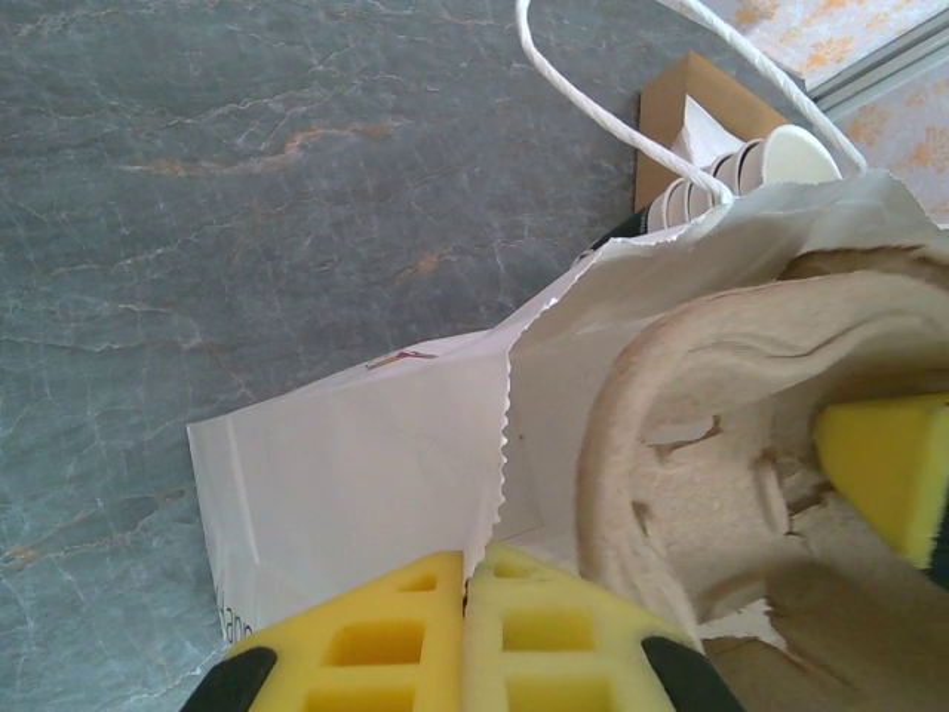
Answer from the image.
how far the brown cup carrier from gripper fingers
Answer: It's 6 cm.
